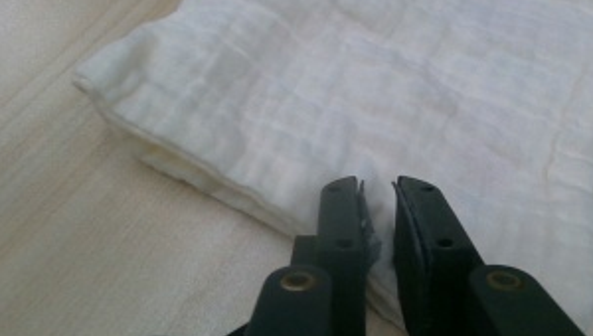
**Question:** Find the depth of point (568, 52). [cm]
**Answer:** 15.1 cm

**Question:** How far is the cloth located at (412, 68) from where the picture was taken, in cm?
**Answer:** 13.6 cm

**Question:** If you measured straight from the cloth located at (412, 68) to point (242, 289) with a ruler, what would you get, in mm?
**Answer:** 85 mm

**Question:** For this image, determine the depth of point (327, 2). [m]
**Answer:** 0.156 m

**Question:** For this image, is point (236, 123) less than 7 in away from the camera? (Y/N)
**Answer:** Y

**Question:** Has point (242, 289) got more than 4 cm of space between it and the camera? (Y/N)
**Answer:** Y

